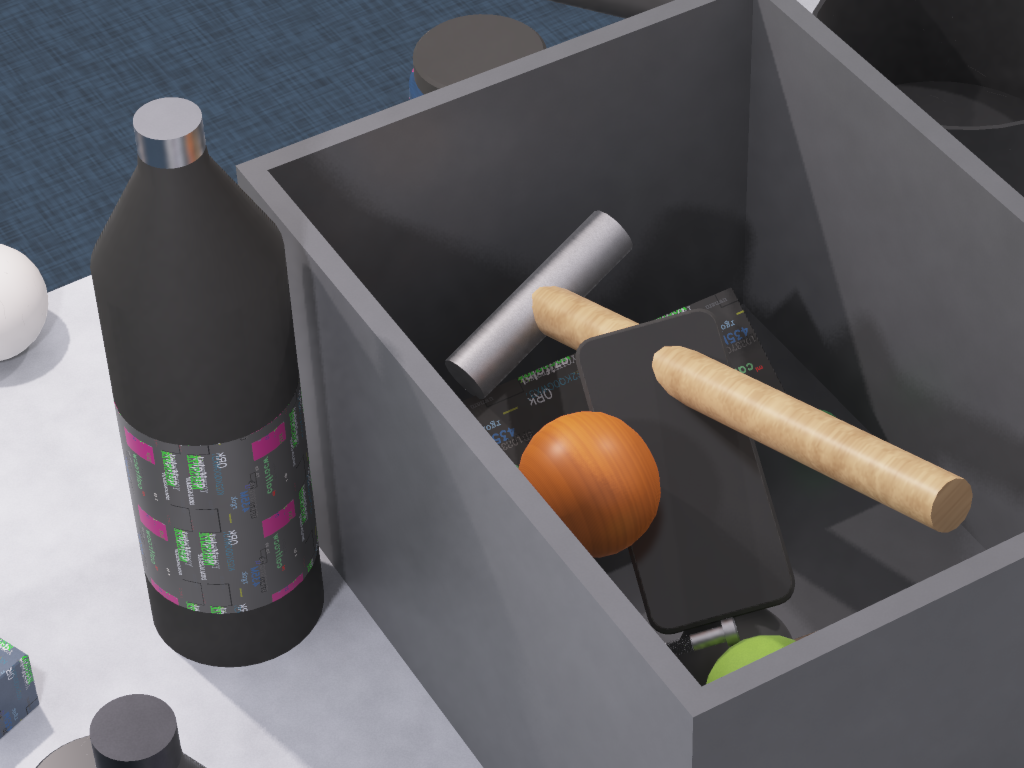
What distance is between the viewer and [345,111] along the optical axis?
9.109 ft

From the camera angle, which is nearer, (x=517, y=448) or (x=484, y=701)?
(x=484, y=701)

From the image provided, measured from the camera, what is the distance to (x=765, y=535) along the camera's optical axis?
50.90 inches

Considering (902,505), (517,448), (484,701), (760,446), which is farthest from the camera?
(760,446)

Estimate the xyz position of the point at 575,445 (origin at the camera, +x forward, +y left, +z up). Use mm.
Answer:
(1245, -28, -27)

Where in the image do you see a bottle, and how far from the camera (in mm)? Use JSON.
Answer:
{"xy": [208, 400], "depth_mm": 1267}

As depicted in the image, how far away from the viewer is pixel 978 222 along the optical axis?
1.318 m

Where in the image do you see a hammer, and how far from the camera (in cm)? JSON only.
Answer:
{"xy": [699, 382], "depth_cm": 129.0}

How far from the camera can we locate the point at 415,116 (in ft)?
4.452

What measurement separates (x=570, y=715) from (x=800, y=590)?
0.813 ft

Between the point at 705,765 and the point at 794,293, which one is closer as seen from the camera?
the point at 705,765

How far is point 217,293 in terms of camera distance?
4.045ft

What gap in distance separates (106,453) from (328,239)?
0.212 meters

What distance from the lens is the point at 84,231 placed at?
104.48 inches

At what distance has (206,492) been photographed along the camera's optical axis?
4.287 feet

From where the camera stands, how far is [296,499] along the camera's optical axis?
4.409 ft

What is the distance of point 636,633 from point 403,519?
22.5cm

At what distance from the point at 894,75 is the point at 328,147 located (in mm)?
495

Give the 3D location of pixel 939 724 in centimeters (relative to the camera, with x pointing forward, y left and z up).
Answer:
(117.6, -18.0, -14.3)
